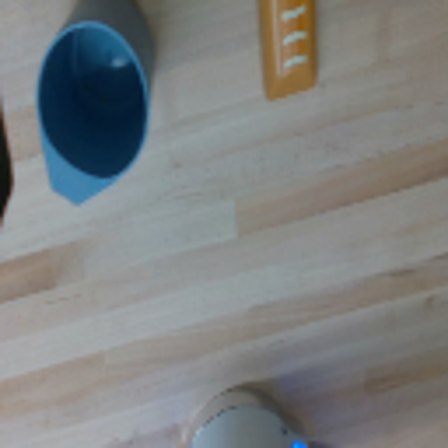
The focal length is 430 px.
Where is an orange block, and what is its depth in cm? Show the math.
Pixel: (292, 43)
Edge pixels: (264, 50), (316, 50)
Span in pixels = 316 - 264 = 52 px
True span ≈ 4.8 cm
Distance = focal length · true span / span in pixels = 430 · 4.8 / 52 = 39.7 cm
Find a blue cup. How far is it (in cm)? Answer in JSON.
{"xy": [92, 106], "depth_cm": 40.3}
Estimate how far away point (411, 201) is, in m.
0.48
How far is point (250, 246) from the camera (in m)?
0.47
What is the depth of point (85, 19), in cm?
30.2
